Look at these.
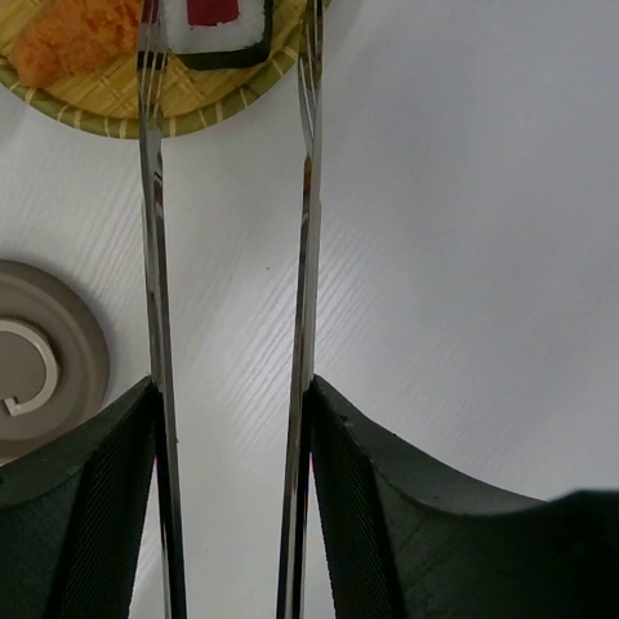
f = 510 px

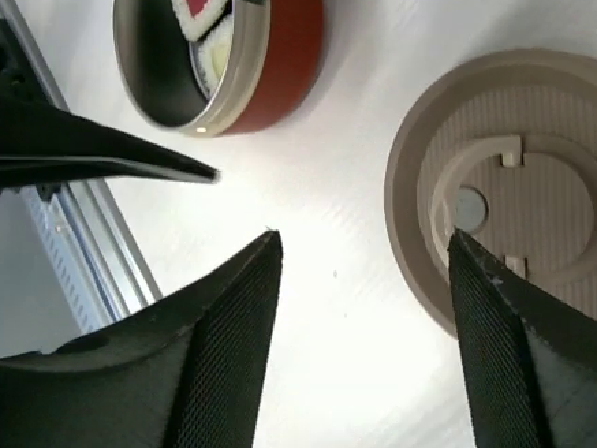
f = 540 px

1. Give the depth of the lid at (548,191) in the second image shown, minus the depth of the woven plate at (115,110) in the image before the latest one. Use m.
-0.050 meters
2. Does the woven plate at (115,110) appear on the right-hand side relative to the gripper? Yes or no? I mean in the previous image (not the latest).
No
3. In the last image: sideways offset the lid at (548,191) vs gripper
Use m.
Right by 0.063 meters
